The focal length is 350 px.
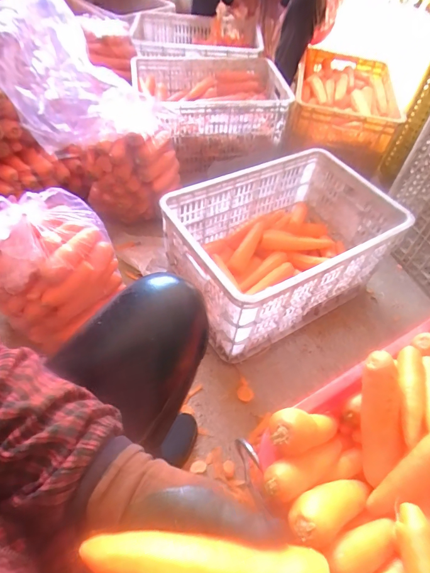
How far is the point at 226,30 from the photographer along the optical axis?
65.27 inches

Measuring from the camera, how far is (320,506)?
1.269 feet

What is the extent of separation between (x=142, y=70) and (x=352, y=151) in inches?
34.03

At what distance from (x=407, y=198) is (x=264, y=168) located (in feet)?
1.539

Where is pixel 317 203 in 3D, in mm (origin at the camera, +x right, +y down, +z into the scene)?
(316, -258, 1097)

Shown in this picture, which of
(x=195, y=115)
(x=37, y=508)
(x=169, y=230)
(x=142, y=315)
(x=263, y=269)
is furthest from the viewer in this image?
(x=195, y=115)

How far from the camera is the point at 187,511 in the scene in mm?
279

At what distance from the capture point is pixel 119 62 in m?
1.317

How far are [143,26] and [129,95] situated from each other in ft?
2.998

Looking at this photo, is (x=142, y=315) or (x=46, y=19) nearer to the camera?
(x=142, y=315)

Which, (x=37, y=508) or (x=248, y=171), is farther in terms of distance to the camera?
(x=248, y=171)

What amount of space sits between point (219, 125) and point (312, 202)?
1.327 ft

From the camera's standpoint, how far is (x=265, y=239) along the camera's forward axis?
101.2 cm

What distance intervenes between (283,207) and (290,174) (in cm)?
12.4

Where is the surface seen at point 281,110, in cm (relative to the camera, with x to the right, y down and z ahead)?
(22.5, -59.9, 120.4)

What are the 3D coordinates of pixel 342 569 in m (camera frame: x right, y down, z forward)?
(0.130, 0.289, 0.361)

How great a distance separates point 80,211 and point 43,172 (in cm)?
37.1

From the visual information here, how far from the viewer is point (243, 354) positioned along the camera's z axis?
866 mm

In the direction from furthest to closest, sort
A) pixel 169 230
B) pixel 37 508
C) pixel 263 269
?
pixel 263 269 > pixel 169 230 > pixel 37 508

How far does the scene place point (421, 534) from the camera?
0.385 m

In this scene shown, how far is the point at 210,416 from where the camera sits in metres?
0.785

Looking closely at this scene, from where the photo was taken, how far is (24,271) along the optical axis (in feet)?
2.134

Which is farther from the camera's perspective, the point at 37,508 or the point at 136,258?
the point at 136,258
